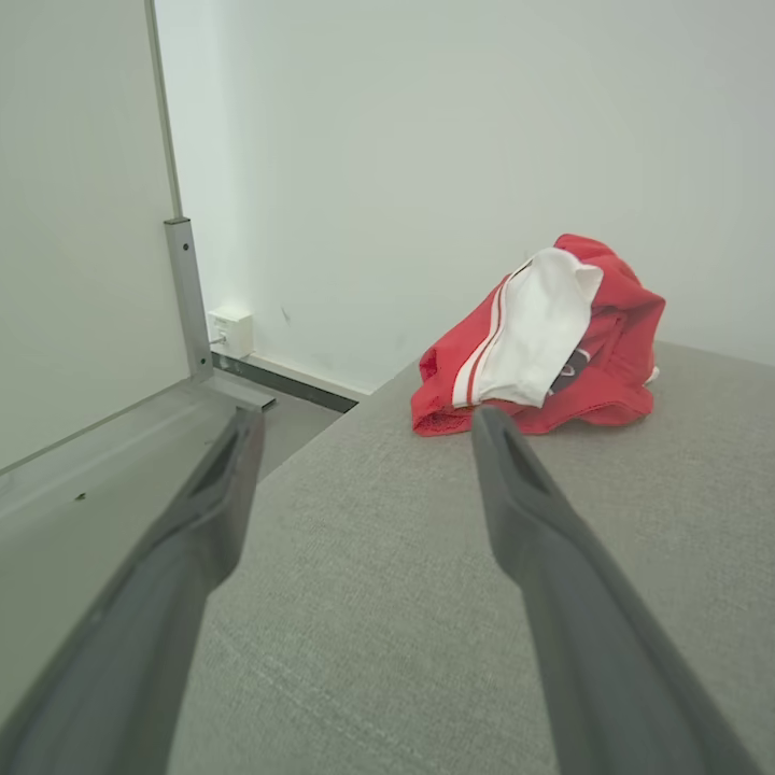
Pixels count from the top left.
### To pick up the garment, how wide is it across, in cm?
around 15.4 centimetres

